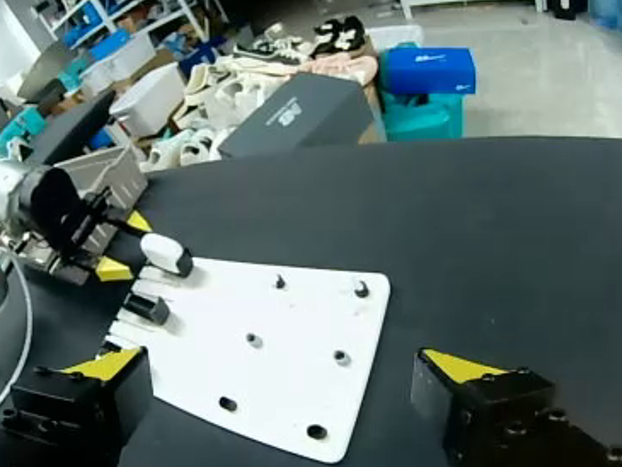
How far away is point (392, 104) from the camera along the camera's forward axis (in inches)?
49.42

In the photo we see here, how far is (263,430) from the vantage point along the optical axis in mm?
246

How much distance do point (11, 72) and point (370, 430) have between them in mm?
5218

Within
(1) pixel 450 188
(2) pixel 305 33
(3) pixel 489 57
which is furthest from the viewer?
(2) pixel 305 33

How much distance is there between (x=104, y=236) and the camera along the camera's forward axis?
49.7 centimetres

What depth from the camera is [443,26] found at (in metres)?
2.261

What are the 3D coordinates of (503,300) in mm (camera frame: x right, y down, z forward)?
(153, 54, 253)

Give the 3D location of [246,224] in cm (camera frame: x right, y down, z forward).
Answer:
(-7.5, -1.1, 41.3)

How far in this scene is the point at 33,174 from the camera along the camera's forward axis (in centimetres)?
30.4

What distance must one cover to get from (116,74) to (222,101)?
1.907 meters

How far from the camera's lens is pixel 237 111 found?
38.97 inches

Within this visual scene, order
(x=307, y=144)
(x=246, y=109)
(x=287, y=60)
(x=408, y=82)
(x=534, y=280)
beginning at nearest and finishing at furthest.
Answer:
(x=534, y=280)
(x=307, y=144)
(x=246, y=109)
(x=287, y=60)
(x=408, y=82)

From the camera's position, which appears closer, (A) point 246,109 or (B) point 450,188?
(B) point 450,188

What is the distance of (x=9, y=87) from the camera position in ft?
9.623

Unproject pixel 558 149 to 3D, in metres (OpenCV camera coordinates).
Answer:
(0.273, -0.089, 0.319)

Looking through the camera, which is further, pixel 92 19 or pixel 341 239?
pixel 92 19

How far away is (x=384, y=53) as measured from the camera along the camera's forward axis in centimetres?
125.7

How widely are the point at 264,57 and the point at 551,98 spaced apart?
1.421 metres

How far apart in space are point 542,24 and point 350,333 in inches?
110.76

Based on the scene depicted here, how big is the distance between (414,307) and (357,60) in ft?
3.060

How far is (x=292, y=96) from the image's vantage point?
2.727ft

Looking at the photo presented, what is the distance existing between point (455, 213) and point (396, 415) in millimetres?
188

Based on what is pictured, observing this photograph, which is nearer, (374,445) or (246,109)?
(374,445)
